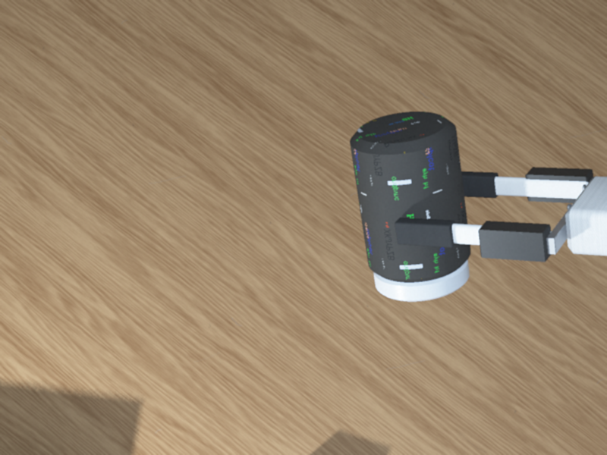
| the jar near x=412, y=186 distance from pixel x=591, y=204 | 12.4 cm. |
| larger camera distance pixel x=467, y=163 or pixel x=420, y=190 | Pixel x=467, y=163. |
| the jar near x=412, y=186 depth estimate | 97.8 cm. |
